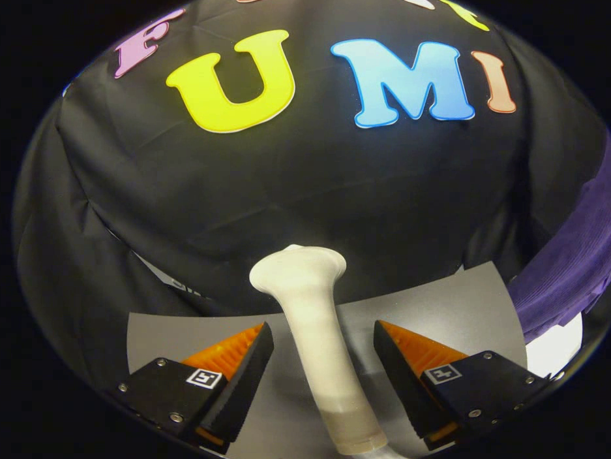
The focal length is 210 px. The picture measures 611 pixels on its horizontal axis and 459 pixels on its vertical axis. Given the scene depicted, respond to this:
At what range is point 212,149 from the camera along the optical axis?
461mm

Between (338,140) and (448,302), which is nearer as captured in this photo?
(448,302)

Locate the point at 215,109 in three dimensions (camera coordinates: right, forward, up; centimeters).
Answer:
(-21.5, 39.2, 32.2)

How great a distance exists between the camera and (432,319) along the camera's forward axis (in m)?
0.15

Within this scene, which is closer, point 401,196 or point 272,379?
point 272,379

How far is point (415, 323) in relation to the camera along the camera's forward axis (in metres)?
0.15

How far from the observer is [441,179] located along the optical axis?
54.8cm

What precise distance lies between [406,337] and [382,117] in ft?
1.76

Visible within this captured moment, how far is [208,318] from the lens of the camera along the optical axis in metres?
0.21

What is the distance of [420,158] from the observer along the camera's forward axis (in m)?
0.52

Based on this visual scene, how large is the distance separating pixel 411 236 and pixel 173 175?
2.632 ft

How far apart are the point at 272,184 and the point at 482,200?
0.76 m

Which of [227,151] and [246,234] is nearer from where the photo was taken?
[227,151]

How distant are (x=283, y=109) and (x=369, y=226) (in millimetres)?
481

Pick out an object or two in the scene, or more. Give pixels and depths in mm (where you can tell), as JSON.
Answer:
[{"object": "purple garment", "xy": [580, 254]}, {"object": "white steamer", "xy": [317, 333], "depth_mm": 136}]

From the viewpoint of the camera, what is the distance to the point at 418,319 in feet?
0.51

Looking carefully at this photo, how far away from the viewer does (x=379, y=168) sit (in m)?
0.55

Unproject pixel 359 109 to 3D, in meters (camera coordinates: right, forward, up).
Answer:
(0.125, 0.433, 0.339)
